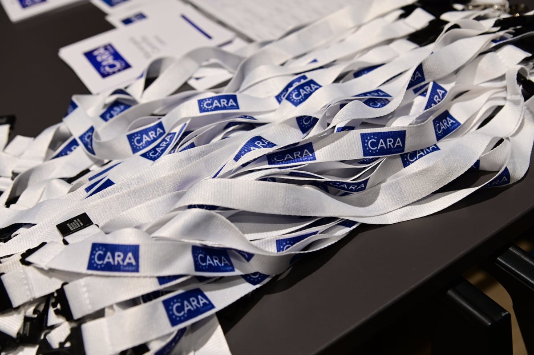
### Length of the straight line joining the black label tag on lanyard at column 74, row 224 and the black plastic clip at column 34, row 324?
~4.7 centimetres

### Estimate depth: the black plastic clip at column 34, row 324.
Somewhere near 27.9 centimetres.

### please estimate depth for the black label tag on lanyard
Roughly 30.3 centimetres from the viewpoint.

